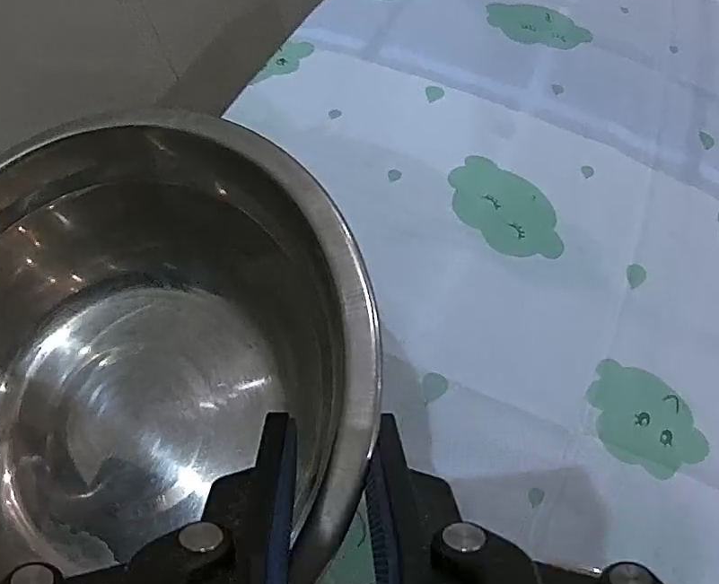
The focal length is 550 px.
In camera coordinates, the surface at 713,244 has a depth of 25.3 cm.
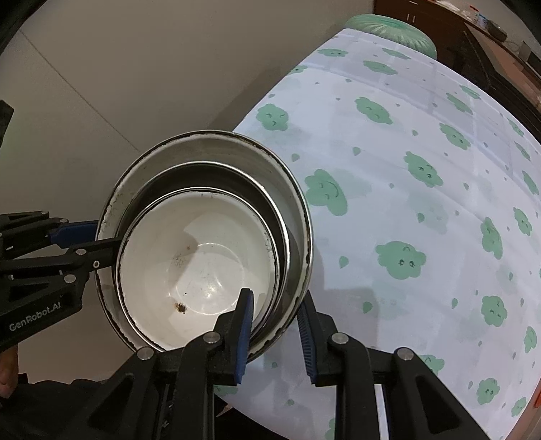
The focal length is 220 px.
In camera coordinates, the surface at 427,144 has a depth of 26.2 cm.
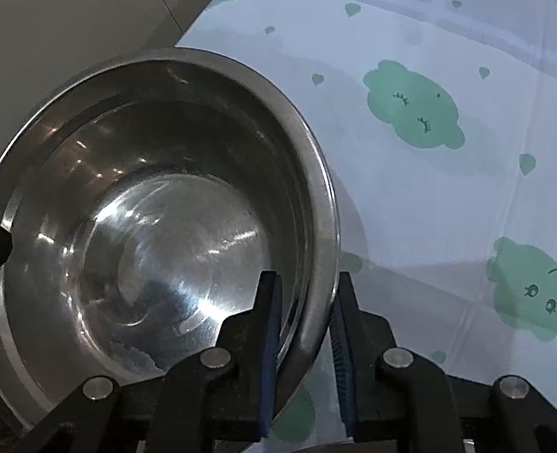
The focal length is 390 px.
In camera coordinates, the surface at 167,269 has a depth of 17.5 cm.
